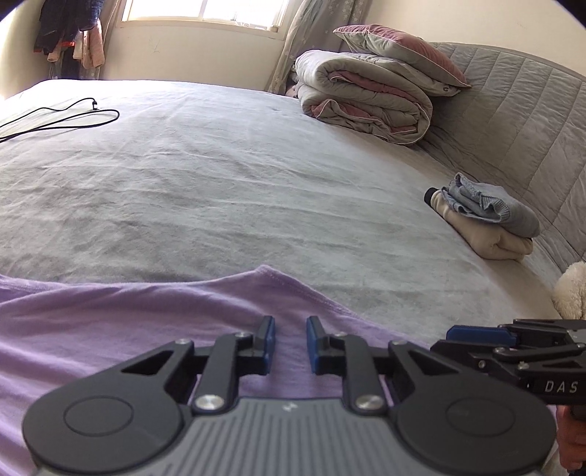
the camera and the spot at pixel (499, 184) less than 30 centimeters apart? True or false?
False.
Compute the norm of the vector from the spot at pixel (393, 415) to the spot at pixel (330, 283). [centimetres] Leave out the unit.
17.2
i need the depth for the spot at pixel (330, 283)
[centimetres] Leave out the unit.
22.4
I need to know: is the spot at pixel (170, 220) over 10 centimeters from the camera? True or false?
True.
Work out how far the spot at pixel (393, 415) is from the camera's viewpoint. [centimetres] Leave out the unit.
5.3
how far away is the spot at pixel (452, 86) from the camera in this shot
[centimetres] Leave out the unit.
83.7
